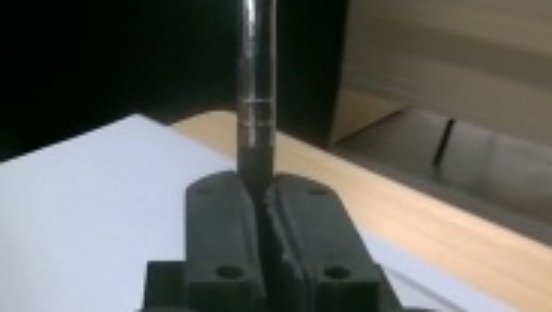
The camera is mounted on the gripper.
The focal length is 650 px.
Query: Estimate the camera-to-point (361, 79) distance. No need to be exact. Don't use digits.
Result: one hundred seventy-nine centimetres
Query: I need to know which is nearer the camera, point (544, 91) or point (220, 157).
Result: point (220, 157)
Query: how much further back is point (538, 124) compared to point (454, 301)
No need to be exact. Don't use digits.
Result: one hundred thirteen centimetres
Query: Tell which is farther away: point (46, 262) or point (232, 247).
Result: point (46, 262)
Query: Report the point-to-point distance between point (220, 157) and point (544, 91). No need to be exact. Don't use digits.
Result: one hundred eleven centimetres
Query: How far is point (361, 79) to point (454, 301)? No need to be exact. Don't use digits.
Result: one hundred forty-five centimetres
